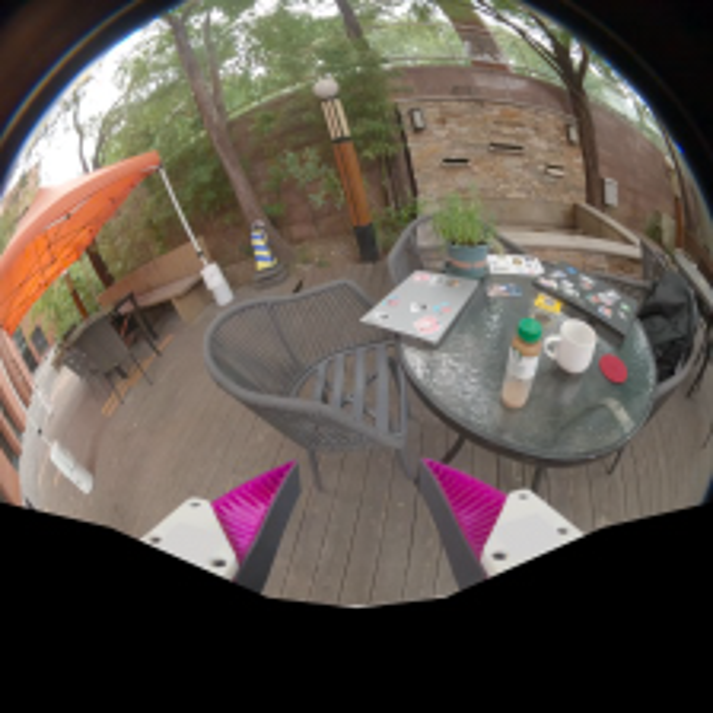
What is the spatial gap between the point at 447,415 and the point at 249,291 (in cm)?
287.8

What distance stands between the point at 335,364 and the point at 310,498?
62.7cm

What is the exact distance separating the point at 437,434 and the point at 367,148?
2598 millimetres

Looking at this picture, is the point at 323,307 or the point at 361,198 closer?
the point at 323,307

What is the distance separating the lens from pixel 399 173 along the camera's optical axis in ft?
8.399

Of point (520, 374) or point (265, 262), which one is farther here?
point (265, 262)

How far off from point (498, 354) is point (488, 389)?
10.8 cm

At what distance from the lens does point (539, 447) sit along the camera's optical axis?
0.382 m

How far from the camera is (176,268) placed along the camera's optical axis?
8.811 feet

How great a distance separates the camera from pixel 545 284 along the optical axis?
691mm

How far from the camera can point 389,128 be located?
205.2cm

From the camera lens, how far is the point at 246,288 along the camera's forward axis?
9.901 ft

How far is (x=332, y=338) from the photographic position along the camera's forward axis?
1103 mm

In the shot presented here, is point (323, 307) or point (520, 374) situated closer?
point (520, 374)

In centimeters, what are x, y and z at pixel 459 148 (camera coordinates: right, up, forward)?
(127.3, 255.2, 252.5)

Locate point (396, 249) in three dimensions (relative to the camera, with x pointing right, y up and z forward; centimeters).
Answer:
(17.1, 45.5, 113.8)

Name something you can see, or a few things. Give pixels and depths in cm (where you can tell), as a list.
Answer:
- round glass table (479, 389)
- bottle (523, 364): 39.0 cm
- brick wall (510, 144): 238.7 cm
- orange umbrella (81, 224)
- grey wicker chair (319, 367): 111.8 cm
- wooden deck (176, 447): 143.7 cm

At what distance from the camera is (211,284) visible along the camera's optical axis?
258.8cm
